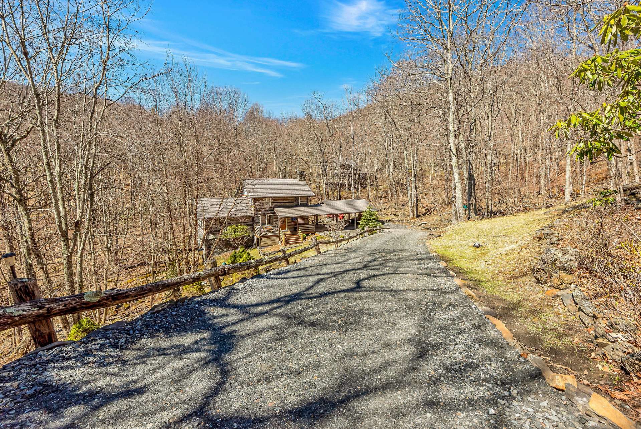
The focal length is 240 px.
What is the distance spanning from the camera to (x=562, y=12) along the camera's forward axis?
5883mm

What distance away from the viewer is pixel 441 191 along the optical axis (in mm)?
34156

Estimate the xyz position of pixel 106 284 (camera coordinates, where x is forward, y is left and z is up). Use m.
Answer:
(11.25, 10.04, -3.27)

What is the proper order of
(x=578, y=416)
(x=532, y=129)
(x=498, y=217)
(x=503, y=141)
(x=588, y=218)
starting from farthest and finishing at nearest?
(x=503, y=141), (x=532, y=129), (x=498, y=217), (x=588, y=218), (x=578, y=416)

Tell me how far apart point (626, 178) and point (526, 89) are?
1918 centimetres

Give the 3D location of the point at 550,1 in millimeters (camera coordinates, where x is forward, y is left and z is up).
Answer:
(7301, -6982, 6469)

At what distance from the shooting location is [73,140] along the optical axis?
7141mm

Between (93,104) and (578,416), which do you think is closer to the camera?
(578,416)

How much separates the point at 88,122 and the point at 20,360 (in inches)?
251

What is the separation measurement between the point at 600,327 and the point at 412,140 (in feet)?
87.1

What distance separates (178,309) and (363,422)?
4.74m

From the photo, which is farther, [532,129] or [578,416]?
[532,129]

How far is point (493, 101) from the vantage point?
17781mm

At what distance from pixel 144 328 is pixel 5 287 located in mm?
10101

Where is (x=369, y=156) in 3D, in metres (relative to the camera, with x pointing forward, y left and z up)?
(41.69, -8.44, 10.09)

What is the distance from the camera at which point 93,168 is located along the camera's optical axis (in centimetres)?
766

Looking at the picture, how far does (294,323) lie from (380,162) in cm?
4159

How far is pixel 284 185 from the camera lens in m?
26.5

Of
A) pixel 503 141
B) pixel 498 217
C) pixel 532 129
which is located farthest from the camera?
pixel 503 141

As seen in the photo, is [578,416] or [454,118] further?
[454,118]

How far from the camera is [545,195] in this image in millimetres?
17391

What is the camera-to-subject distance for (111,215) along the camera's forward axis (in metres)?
14.6

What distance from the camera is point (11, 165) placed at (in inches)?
217
